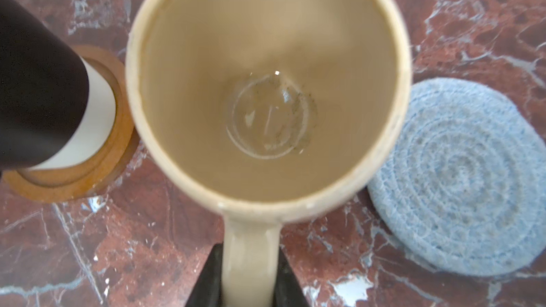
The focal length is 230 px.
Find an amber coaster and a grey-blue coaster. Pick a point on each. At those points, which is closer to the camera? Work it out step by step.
Amber coaster: at (57, 185), depth: about 15.8 cm
Grey-blue coaster: at (463, 188), depth: about 13.8 cm
Comparison: 13.8 < 15.8
Closer to the camera: grey-blue coaster
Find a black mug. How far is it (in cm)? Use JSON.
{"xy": [4, 80], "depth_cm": 9.0}
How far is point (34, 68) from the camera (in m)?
0.10
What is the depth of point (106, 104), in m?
0.15
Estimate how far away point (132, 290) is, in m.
0.15
